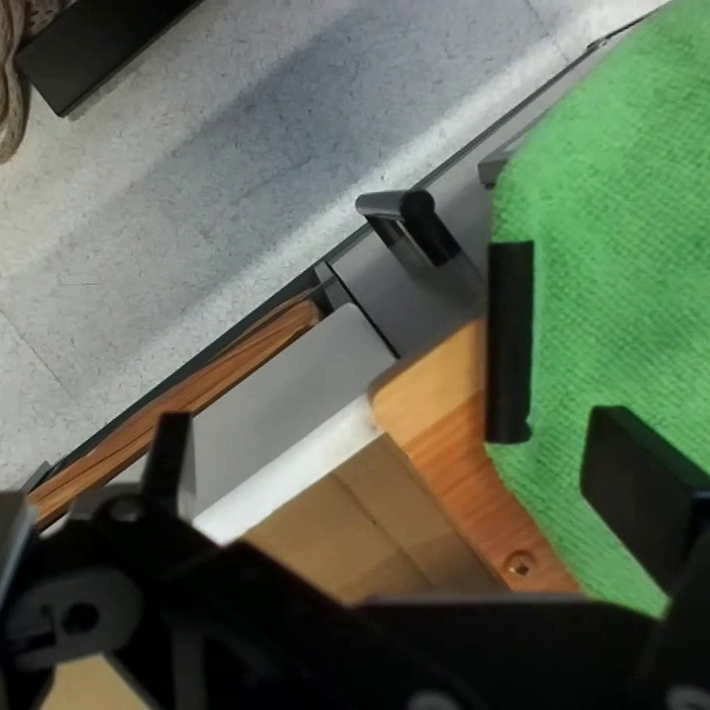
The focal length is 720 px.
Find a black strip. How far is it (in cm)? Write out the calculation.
Pixel: (510, 326)
Opposite edges: (508, 443), (511, 243)
Span in the image = √((511 − 508)² + (443 − 243)²) = 200 px
Real span ≈ 4.4 cm
Depth = focal length × real span ÷ span in the image = 720 × 4.4 ÷ 200 = 15.8 cm
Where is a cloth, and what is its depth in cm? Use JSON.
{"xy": [698, 188], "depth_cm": 15.3}
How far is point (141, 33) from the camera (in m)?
0.677
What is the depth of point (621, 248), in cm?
15.5
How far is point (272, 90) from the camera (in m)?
0.695
